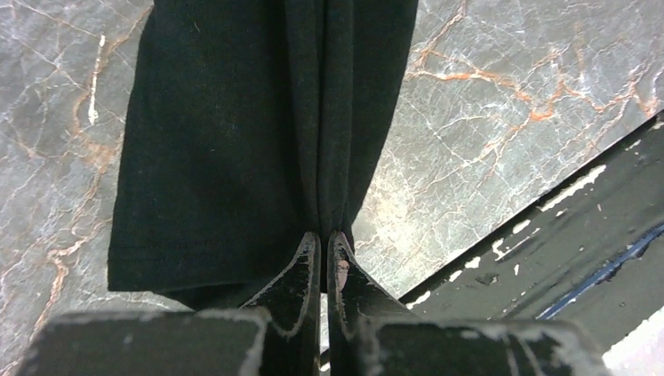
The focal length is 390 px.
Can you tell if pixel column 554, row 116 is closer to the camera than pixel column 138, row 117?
No.
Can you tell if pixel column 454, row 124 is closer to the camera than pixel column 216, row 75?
No.
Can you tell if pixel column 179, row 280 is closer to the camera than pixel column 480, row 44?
Yes.
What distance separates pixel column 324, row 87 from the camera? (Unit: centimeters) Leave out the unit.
15.5
